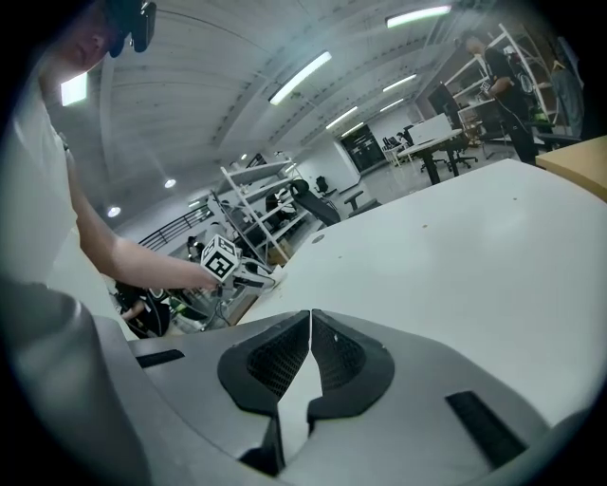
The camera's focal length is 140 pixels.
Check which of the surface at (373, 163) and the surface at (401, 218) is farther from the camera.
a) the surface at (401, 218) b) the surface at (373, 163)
b)
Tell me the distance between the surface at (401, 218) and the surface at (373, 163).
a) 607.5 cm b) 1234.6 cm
a)
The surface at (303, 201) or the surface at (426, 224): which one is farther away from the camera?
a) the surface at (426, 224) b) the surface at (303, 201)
b)
